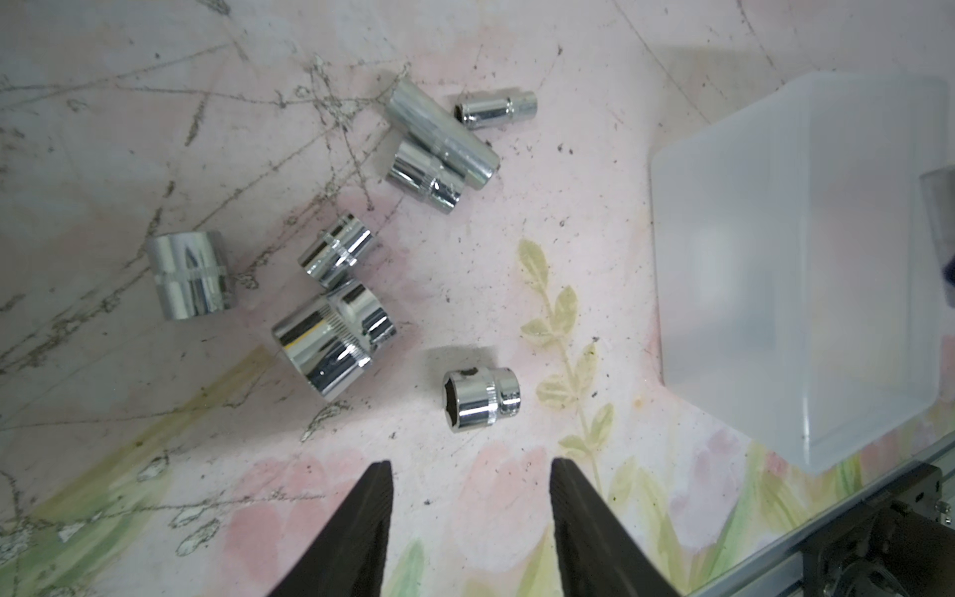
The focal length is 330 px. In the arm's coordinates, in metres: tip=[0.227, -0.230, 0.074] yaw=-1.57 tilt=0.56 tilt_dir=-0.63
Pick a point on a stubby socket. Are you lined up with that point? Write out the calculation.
Stubby socket: pixel (481, 399)
Going straight down, the gripper lands at: (424, 406)
Error right in the image: about 0.018 m
Error up in the image: about 0.008 m
Image right, in the arm's axes = (cos(yaw), sin(yaw)) = (cos(-1.57), sin(-1.57)) = (0.001, -1.000)
Image up, in the arm's axes = (-sin(yaw), cos(yaw)) = (1.000, 0.001)
Move = error right * image right + error up * image up = 0.018 * (0.001, -1.000) + 0.008 * (1.000, 0.001) = (0.008, -0.018) m
New position = tip + move = (0.227, -0.230) + (0.008, -0.018) = (0.235, -0.248) m
Distance to move = sqrt(0.008^2 + (-0.018)^2) = 0.01970 m
Lined up (within 0.02 m)? 0.01970 < 0.02, so yes
